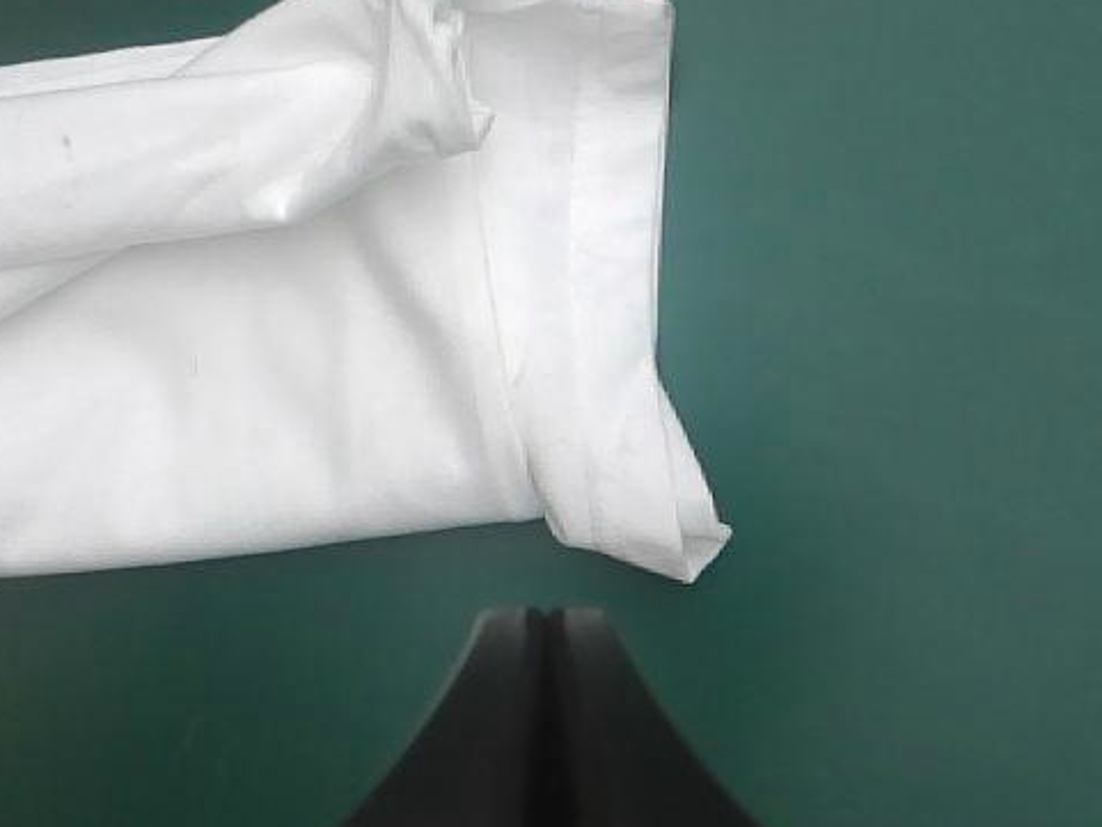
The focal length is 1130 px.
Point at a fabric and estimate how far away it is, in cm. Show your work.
Location: (292, 280)
Edges: (264, 12), (264, 548)
Span in the image = 548 - 12 = 536 px
Physical span ~ 14.9 cm
Distance from the camera = focal length * physical span / span in the image = 1130 * 14.9 / 536 = 31.4 cm
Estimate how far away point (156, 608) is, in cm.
32.4
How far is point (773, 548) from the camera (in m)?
0.30
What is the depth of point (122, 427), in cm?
32.9
